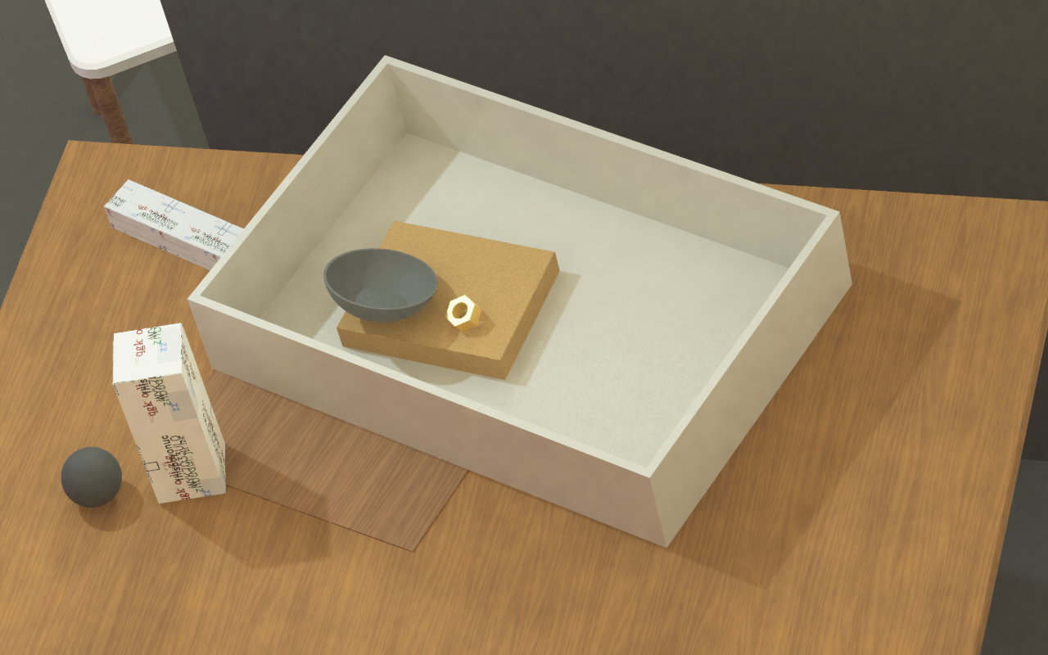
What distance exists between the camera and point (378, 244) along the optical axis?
481.5cm

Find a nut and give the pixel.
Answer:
[457, 310]

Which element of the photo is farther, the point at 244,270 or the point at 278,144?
the point at 278,144

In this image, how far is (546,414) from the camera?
181.46 inches

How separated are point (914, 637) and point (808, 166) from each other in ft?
3.45

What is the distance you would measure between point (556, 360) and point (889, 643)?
546 millimetres

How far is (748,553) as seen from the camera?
14.585ft

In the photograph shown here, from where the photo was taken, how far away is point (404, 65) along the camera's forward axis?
15.837 feet

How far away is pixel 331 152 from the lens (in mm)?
4792

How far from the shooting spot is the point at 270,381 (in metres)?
4.68

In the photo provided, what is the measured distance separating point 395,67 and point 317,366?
41.8cm

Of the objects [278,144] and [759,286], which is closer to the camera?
[759,286]

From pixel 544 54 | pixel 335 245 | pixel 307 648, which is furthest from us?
pixel 544 54

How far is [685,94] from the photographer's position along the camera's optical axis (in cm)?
520.2

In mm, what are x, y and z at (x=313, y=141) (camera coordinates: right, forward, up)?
(-271, 5442, 239)

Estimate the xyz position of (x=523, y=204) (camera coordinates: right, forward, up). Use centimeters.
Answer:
(0.0, 481.7, 14.0)

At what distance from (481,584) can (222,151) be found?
74.7 cm

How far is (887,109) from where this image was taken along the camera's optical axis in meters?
5.14
